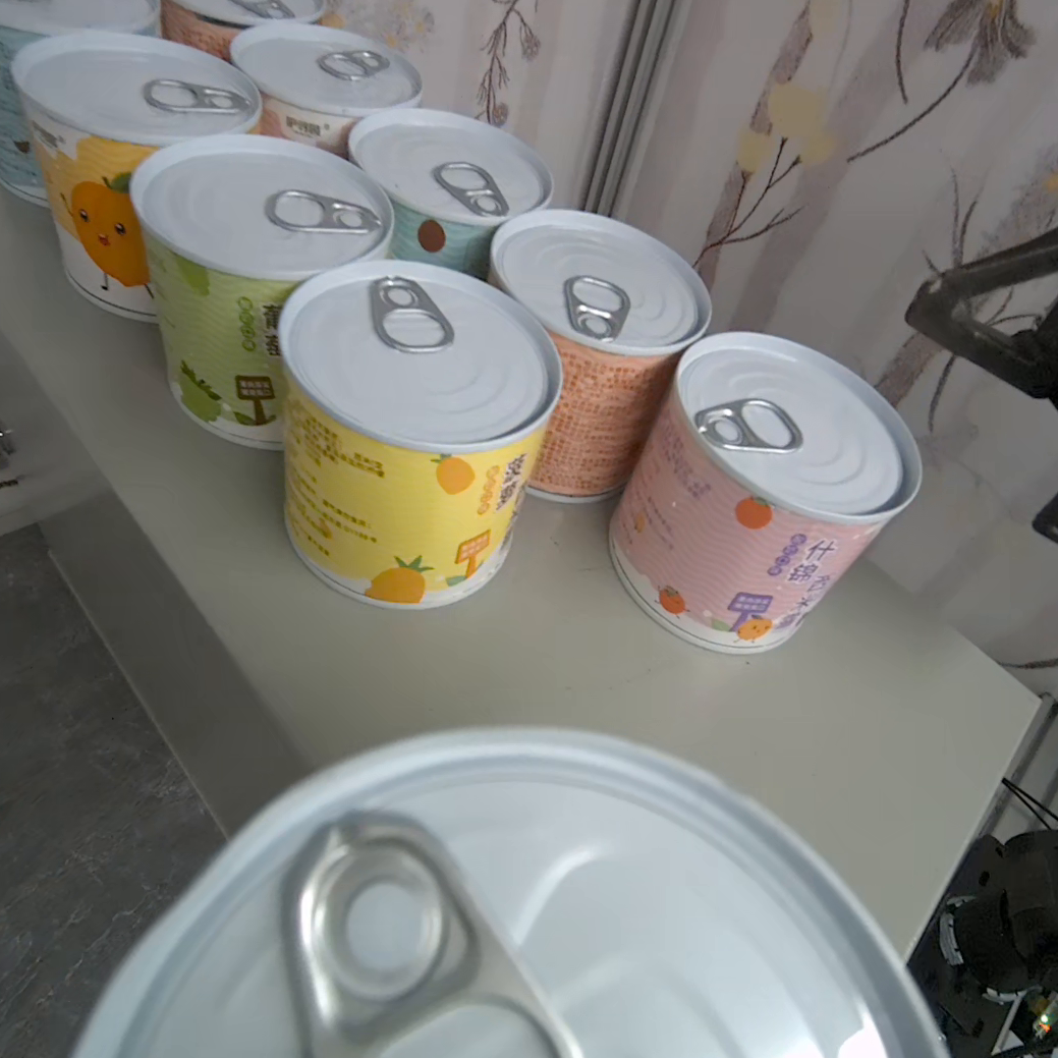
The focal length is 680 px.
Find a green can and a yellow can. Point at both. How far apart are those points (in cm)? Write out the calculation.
Green can: pixel (256, 213), depth ≈ 20.2 cm
Yellow can: pixel (425, 374), depth ≈ 17.7 cm
Offset in the image plane ≈ 7.5 cm
Depth offset = 20.2 - 17.7 = 2.5 cm
Total distance = √(offset in the image plane² + depth offset²) = √(7.5² + 2.5²) = 7.9 cm
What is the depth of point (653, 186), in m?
0.833
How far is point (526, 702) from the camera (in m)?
0.195
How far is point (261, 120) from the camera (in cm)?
25.0
